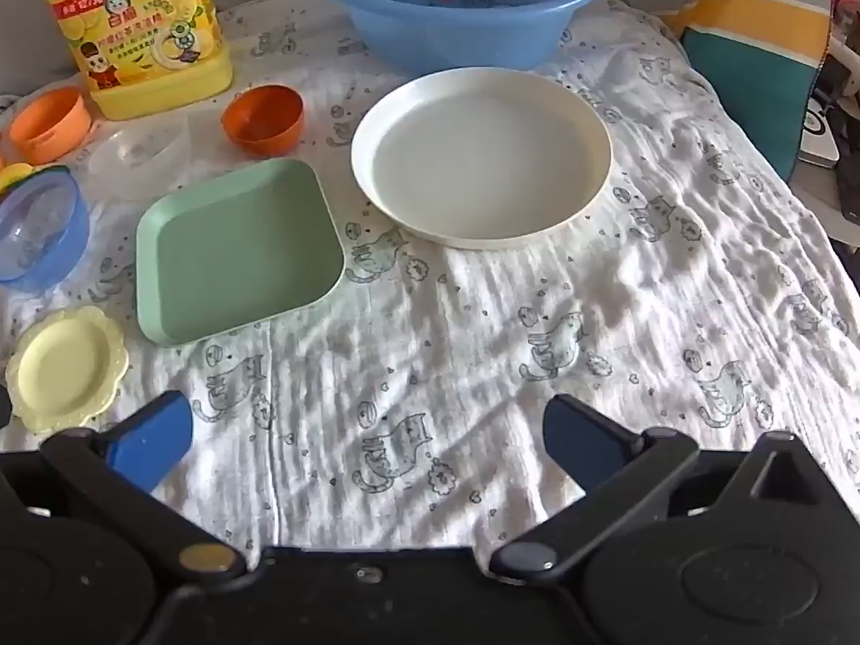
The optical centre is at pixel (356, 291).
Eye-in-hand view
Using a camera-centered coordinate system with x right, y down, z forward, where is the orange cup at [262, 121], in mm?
[-87, -121, 439]
